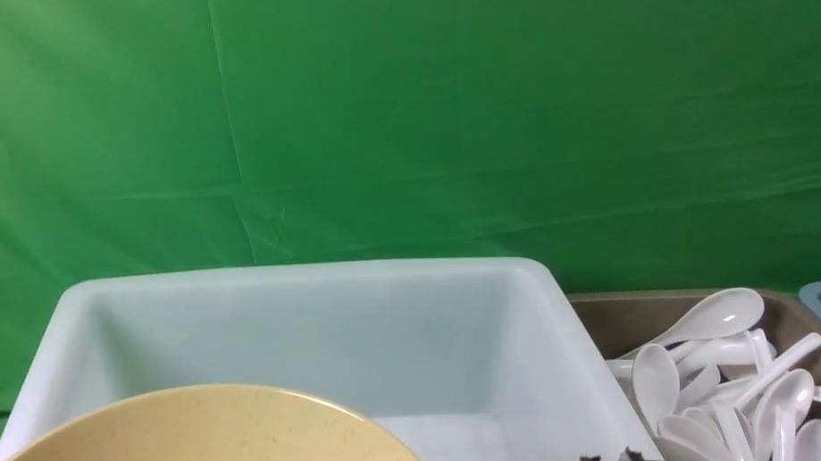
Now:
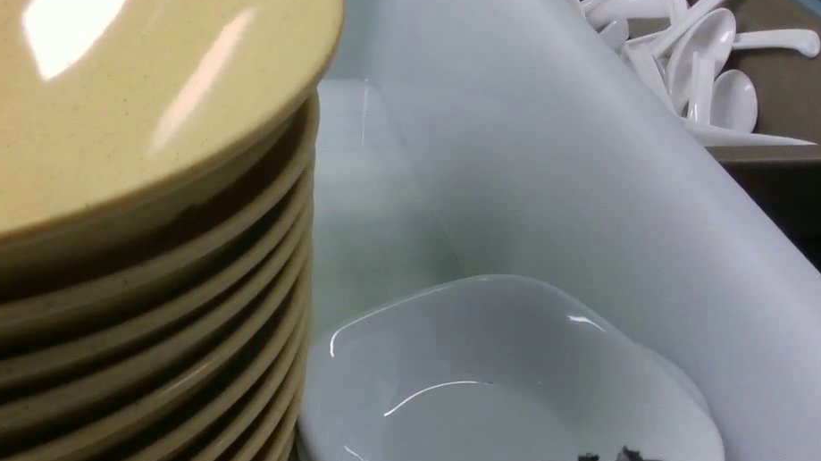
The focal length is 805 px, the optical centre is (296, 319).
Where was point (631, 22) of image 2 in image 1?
[721, 368]
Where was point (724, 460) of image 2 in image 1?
out of view
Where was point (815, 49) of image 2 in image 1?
out of view
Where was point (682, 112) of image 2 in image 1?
[769, 460]
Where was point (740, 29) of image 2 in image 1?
[819, 384]
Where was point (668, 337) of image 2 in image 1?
out of view
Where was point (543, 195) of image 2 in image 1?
out of view
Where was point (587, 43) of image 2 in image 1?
out of view
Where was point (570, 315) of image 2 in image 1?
out of view
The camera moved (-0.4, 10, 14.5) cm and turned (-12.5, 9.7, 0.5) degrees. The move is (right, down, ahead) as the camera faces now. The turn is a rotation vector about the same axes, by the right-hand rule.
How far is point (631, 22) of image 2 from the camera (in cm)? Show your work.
In image 1: (721, 368)
Lens distortion: small
Corrected for the turn = (721, 368) rotated by (12.5, -9.7, -0.5) degrees = (562, 191)
Shift in y = 191 - 22 = 169 px
Pixels from centre = 191 - 319 = -128 px
Depth = (focal length * move down - pixels from centre * move ahead) / shift = (805 * 10 - (-128) * 14.5) / 169 = (8050 - (-1856)) / 169 = 9906 / 169 = 58.6 cm
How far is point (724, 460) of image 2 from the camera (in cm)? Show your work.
In image 1: out of view, so can't triangulate
Depth ≈ 25.5 cm
